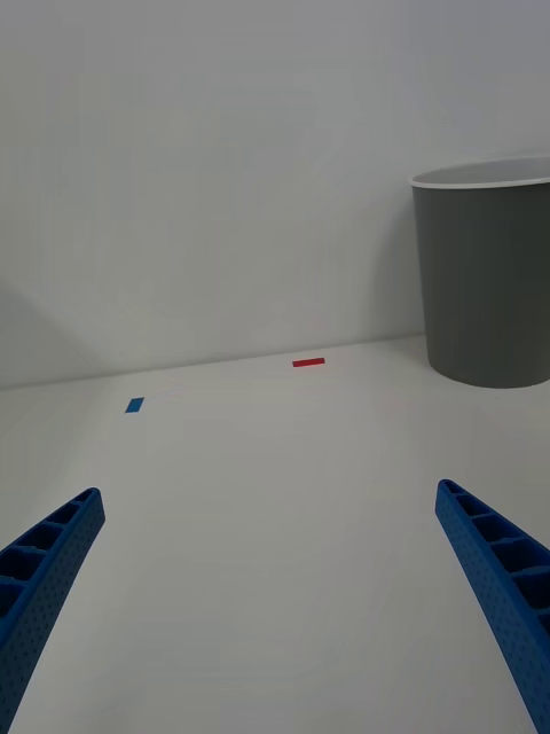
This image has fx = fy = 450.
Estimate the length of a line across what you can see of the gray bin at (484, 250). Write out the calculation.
Actual size ≈ 27.6 cm
Opposite edges: (479, 163), (491, 387)
Size in the image = √((491 - 479)² + (387 - 163)²) = 224 px
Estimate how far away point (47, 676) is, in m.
0.28
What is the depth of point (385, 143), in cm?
55.2
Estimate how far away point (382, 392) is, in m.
0.54
